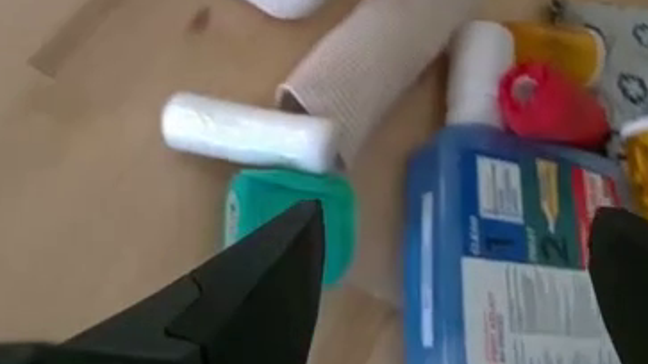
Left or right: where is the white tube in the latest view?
left
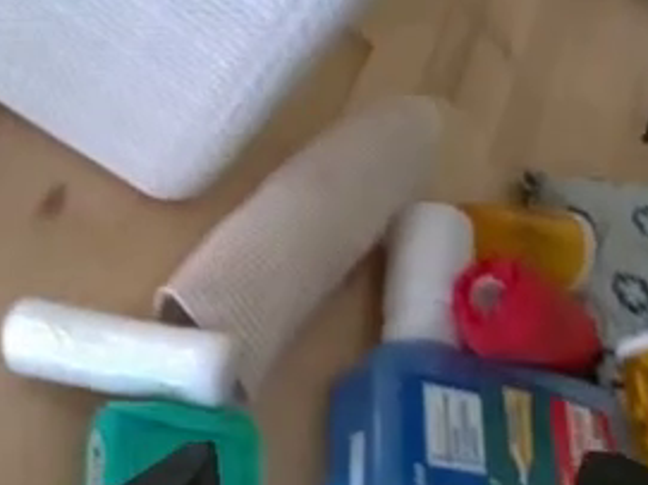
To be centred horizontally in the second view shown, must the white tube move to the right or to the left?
right
